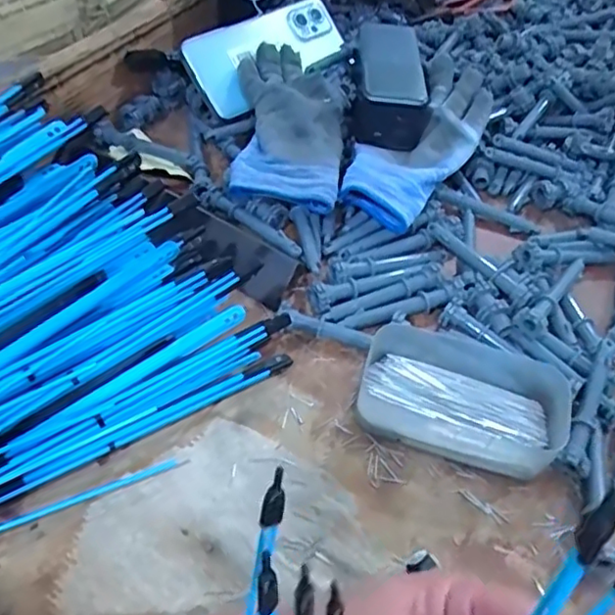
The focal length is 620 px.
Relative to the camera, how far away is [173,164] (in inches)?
19.94

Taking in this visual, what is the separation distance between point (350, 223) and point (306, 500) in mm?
230

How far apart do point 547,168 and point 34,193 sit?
1.351ft

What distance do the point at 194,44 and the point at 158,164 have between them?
4.55 inches

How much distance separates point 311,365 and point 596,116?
1.230 ft

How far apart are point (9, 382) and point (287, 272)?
18.9 cm

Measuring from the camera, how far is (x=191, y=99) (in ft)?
1.88

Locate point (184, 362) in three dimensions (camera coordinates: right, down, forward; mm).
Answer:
(-70, 32, 352)

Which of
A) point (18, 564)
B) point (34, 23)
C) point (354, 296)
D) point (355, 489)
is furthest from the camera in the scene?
point (34, 23)

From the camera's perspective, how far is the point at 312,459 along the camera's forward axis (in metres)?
0.36

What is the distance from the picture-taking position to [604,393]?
381 millimetres

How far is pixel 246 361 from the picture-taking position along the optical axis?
14.86 inches

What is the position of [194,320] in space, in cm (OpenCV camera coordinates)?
(-6.5, 0.8, 35.6)

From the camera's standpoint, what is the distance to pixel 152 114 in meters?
0.57

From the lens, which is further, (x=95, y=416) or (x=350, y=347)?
(x=350, y=347)

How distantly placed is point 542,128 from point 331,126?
211 mm

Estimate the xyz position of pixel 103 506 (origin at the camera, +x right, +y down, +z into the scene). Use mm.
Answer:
(-110, 107, 331)

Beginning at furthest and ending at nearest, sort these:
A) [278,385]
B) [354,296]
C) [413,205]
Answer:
[413,205]
[354,296]
[278,385]

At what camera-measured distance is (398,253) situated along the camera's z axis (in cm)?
47.0

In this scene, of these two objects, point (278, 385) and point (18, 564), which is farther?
point (278, 385)

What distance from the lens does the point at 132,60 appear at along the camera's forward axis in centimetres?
53.3

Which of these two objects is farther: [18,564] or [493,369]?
[493,369]

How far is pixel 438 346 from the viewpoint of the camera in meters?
0.40
